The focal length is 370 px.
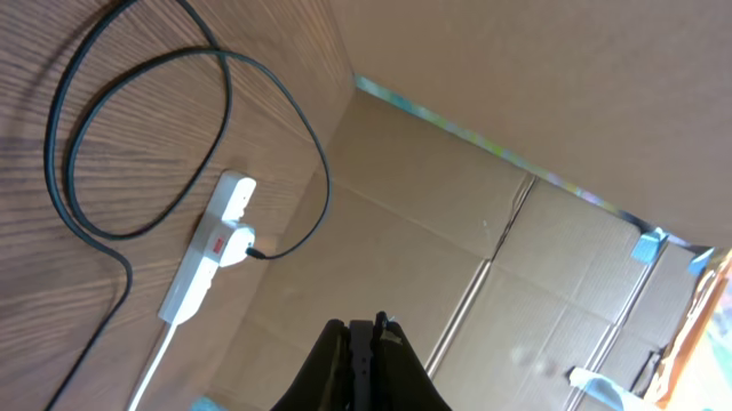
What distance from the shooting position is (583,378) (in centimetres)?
80.3

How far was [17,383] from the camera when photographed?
294 mm

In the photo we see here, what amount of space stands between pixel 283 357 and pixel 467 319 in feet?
1.409

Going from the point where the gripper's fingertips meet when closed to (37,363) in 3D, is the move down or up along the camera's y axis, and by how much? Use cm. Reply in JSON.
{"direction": "down", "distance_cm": 9.6}

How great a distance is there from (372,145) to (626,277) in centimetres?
61.9

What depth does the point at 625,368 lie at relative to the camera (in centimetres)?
79.5

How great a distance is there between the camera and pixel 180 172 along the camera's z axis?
36.3 centimetres

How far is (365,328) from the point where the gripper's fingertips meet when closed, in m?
0.011

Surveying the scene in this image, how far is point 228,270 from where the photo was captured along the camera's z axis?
24.48 inches

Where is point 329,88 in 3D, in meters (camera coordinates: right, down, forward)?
(-0.067, -0.214, 0.673)

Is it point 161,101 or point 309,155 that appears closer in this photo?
point 161,101

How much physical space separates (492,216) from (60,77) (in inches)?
29.79

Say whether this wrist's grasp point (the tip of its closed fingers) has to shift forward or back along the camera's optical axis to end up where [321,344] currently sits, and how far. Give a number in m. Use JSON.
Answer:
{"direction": "back", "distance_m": 0.019}

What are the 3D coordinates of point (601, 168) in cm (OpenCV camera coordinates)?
(37.7, -6.1, 59.4)

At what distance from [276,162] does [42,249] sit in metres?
0.363

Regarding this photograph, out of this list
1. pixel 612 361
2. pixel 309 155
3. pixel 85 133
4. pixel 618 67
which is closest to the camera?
pixel 85 133

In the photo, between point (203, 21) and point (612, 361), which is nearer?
point (203, 21)

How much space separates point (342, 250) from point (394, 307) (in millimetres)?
173

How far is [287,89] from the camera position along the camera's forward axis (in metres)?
0.505

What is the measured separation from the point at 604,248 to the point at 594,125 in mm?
439

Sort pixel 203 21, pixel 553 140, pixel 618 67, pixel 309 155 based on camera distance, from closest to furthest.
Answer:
pixel 203 21 < pixel 618 67 < pixel 553 140 < pixel 309 155

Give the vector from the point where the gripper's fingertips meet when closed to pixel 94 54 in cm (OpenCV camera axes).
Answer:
(-16.5, -12.7, 12.9)

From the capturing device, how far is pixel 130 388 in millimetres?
487

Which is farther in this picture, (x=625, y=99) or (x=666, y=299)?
(x=666, y=299)

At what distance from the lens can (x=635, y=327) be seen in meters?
0.791

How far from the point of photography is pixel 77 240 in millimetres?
280

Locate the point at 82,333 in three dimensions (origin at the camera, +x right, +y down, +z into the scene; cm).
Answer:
(-26.2, 11.8, 33.9)
